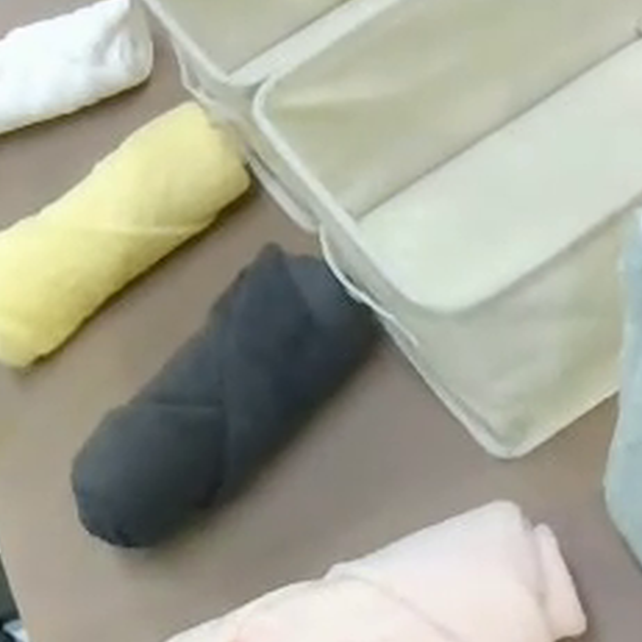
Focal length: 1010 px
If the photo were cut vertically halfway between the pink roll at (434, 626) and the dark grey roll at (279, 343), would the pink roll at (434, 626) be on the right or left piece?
Right

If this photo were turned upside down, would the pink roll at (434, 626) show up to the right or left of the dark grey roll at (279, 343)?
Left

